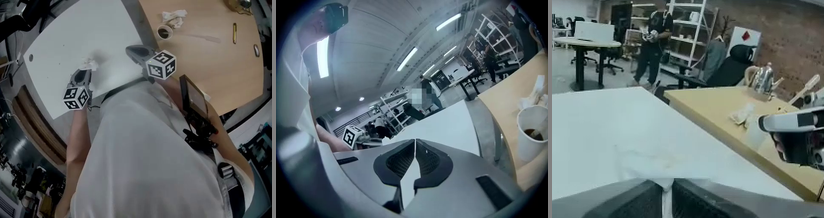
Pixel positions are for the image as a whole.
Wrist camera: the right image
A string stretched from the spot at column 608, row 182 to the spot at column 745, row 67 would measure 4.1 ft.
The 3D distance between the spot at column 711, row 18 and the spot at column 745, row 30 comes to 4.0 ft.
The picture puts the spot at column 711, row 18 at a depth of 11.3 ft.
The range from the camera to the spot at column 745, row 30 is 8.7 ft.
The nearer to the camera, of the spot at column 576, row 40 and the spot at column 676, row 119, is the spot at column 676, row 119.
